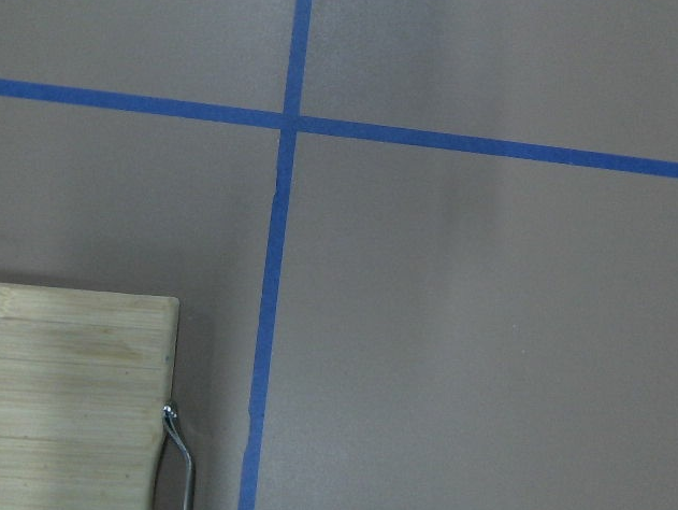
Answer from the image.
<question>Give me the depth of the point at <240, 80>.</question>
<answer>About 314 millimeters.</answer>
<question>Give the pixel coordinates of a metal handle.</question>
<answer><179, 448></answer>
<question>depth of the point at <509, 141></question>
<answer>About 326 millimeters.</answer>
